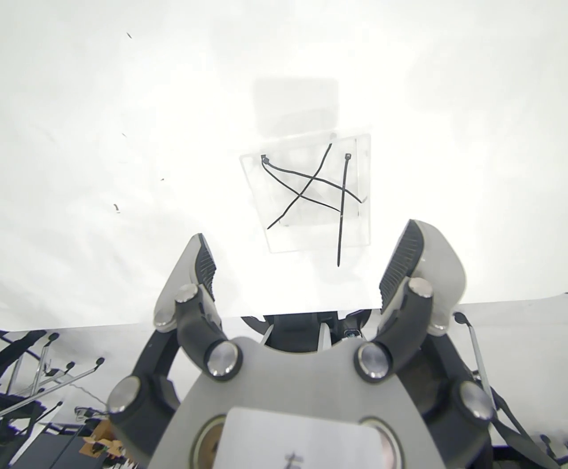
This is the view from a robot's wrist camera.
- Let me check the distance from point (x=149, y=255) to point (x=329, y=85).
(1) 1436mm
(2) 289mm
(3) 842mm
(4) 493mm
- (2) 289mm
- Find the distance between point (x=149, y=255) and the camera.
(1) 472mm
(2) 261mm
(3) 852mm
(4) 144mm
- (2) 261mm
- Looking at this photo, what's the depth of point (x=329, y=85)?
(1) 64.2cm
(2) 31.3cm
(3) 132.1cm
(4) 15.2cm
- (4) 15.2cm
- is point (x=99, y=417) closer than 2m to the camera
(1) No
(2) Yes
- (1) No
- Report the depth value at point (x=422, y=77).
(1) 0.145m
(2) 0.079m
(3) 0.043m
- (1) 0.145m
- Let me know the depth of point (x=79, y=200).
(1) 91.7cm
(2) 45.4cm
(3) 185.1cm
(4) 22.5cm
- (4) 22.5cm
